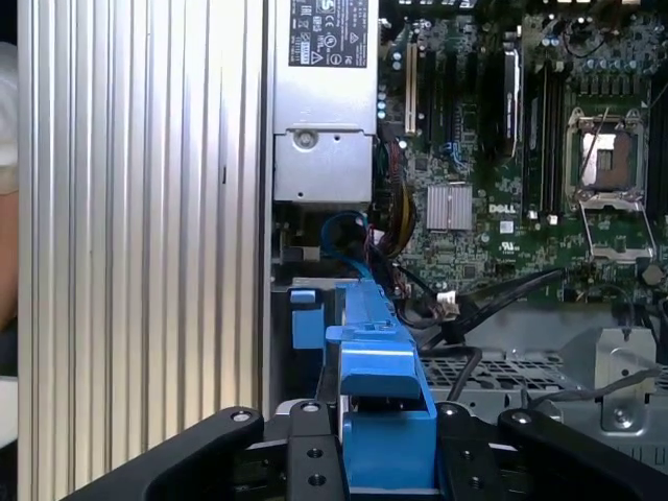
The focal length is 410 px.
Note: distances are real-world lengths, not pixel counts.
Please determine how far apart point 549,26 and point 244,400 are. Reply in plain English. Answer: The direct distance between point 549,26 and point 244,400 works out to 48 cm.
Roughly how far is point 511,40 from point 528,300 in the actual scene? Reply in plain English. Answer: The estimated distance from point 528,300 to point 511,40 is 24 cm.
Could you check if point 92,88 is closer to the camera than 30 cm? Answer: No
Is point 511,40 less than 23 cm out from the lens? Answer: No
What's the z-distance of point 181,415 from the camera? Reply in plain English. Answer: Point 181,415 is at a depth of 44 cm.
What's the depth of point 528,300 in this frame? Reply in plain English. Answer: From where the picture was taken, point 528,300 is about 41 cm away.
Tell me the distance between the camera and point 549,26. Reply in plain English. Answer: The camera is separated from point 549,26 by 39 cm.
